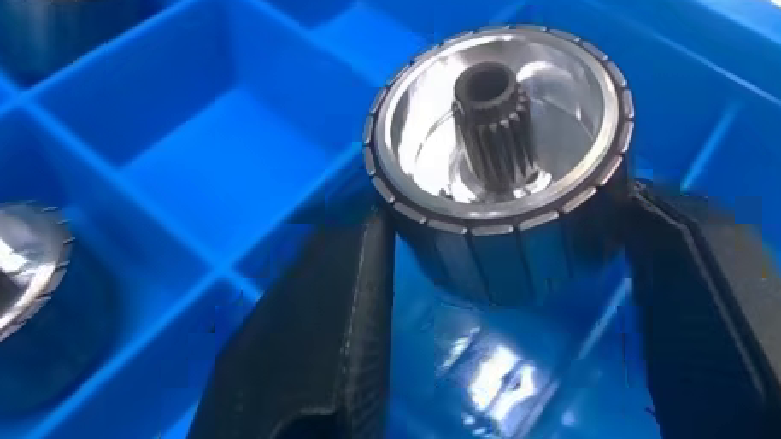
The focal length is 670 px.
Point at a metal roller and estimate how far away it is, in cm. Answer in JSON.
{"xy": [496, 140], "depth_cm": 8.9}
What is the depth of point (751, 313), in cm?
6.6
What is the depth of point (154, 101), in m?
0.162
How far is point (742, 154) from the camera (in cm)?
15.2
